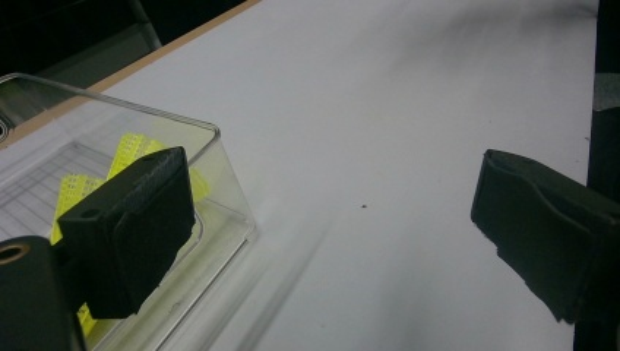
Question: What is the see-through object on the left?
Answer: It is a clear plastic box or tray with an open top.

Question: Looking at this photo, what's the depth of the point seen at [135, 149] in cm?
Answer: ~18.5 centimetres.

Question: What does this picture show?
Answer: A gripper with two dark fingers is over a white tabletop, with a clear plastic container holding bright yellow textured items on the left.

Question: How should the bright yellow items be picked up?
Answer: Grip them lightly so they aren't crushed, and lift them straight up to avoid hitting the sides around them.

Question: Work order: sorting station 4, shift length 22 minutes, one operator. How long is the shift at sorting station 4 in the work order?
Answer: The shift is 22 minutes long.

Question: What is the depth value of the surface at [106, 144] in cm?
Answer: ~26.4 centimetres.

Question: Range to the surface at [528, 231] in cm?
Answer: ~7.6 centimetres.

